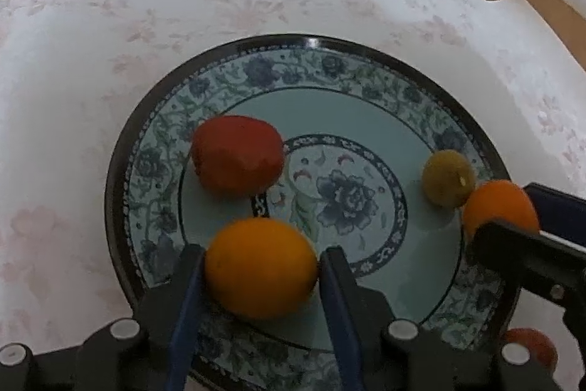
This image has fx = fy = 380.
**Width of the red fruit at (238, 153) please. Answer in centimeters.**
3.3

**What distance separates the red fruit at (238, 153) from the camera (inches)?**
5.2

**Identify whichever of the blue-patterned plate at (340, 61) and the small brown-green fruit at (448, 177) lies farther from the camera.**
blue-patterned plate

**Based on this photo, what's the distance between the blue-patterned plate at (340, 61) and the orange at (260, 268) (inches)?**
4.9

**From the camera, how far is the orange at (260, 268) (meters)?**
0.111

